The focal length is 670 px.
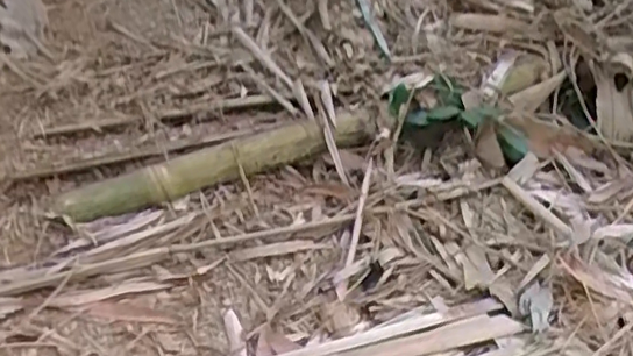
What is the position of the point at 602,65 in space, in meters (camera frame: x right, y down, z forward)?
(0.501, -0.197, 1.172)

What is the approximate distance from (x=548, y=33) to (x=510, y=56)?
0.098 meters

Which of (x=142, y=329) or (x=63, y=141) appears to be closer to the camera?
(x=142, y=329)

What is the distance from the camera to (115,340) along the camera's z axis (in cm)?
88.1

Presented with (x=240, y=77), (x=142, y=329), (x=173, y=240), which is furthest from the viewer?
(x=240, y=77)

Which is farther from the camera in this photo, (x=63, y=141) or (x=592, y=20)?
(x=592, y=20)

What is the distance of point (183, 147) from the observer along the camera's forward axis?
111.3 centimetres

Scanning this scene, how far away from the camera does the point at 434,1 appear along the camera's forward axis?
129.1 centimetres

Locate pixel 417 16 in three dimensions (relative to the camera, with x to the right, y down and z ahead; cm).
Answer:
(19.4, -31.0, 128.5)

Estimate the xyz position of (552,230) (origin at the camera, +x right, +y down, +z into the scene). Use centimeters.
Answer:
(37.2, 8.3, 105.4)

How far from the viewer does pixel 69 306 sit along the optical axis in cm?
91.3

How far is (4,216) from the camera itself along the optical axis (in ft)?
3.283

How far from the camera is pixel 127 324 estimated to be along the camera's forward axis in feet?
2.943

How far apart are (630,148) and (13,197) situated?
102.9 centimetres

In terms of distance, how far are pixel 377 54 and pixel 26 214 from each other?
2.116 ft

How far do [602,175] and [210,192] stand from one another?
660 mm

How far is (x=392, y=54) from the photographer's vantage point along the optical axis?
1215 millimetres

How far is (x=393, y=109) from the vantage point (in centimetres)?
112.6

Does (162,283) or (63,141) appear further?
(63,141)

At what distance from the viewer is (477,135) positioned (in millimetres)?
1129

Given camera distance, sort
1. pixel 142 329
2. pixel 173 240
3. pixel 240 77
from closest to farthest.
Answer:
pixel 142 329, pixel 173 240, pixel 240 77

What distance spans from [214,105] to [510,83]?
51.7 cm

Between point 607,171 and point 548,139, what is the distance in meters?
0.112
